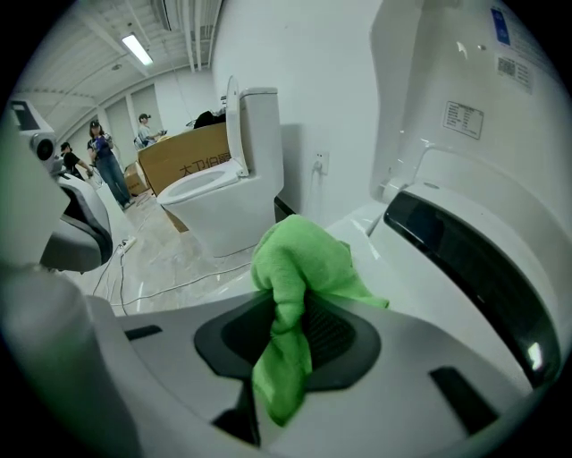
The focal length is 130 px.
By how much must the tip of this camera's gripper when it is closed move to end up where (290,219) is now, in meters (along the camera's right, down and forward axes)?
(0.008, -0.059, 0.014)

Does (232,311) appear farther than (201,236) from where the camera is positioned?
No

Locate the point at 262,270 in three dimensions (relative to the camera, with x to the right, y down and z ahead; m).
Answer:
(-0.021, 0.036, 0.105)

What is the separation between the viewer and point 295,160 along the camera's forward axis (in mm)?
612

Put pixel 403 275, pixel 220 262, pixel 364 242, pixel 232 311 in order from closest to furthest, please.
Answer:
pixel 232 311
pixel 403 275
pixel 364 242
pixel 220 262

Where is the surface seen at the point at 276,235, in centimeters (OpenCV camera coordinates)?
(-1.0, 0.8, 11.1)

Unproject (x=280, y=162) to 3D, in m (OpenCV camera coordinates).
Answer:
(-0.035, -0.269, 0.537)

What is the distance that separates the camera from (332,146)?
1.311 ft

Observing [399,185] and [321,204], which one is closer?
[399,185]

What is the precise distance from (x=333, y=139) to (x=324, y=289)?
448 mm

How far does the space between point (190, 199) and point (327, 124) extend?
1.799 ft

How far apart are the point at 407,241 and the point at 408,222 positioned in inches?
0.70

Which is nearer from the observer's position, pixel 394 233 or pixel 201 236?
pixel 394 233

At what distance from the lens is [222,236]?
2.048 feet

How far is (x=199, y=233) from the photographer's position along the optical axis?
56.8cm

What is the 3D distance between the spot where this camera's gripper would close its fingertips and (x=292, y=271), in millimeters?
22

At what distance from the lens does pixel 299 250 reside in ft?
0.339

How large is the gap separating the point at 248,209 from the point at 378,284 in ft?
1.890

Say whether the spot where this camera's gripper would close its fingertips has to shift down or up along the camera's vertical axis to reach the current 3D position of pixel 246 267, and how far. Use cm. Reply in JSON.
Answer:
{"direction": "down", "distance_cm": 16.0}

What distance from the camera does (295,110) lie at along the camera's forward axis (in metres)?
0.466

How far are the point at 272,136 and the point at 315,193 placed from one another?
0.296m

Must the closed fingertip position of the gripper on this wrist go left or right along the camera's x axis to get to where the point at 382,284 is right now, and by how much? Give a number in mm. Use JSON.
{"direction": "right", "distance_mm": 90}

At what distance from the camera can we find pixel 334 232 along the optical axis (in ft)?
0.480

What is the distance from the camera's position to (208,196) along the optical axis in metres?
0.464

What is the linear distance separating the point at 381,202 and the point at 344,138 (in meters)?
0.311

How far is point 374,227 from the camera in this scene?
0.420 ft

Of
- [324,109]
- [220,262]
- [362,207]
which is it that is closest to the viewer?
[362,207]
